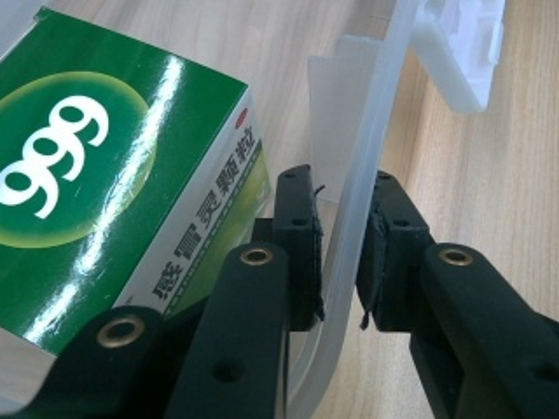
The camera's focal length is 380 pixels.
sensor-to-point at column 409, row 171 distance: 185mm.
sensor-to-point at column 41, row 295 distance: 93mm.
sensor-to-point at column 517, row 128 distance: 189mm.
